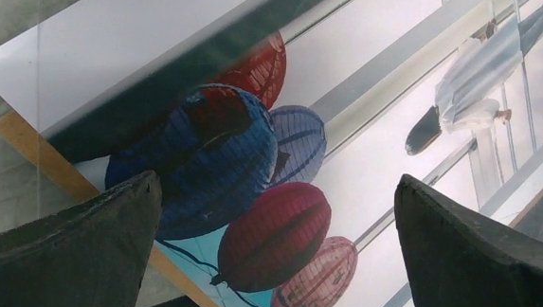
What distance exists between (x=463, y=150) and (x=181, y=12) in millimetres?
202

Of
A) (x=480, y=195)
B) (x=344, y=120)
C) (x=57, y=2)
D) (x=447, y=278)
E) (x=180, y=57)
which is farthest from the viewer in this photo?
(x=480, y=195)

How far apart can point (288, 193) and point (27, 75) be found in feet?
0.377

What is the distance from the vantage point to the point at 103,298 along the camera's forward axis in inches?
4.31

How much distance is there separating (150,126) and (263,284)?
108mm

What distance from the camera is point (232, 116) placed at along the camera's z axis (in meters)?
0.159

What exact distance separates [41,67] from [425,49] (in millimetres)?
167

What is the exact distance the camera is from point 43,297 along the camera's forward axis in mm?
83

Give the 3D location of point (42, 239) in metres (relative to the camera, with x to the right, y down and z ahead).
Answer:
(-0.047, 0.018, 0.087)

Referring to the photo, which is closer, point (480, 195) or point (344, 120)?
point (344, 120)

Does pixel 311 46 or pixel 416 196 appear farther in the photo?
pixel 311 46

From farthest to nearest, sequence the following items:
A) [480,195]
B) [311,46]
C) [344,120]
[480,195] → [344,120] → [311,46]

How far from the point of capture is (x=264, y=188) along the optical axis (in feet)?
0.603

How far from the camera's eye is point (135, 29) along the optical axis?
0.129m

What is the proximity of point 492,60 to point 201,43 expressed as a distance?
18.1cm

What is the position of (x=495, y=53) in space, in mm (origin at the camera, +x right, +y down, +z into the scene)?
(133, -59, 232)

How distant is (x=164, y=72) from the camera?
139 mm

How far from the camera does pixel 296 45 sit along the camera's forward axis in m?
0.160

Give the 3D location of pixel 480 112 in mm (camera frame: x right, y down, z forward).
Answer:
(132, -26, 249)

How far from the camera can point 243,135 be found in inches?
6.54

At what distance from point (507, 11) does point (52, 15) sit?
0.226 m

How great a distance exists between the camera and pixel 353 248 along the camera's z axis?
0.781 feet
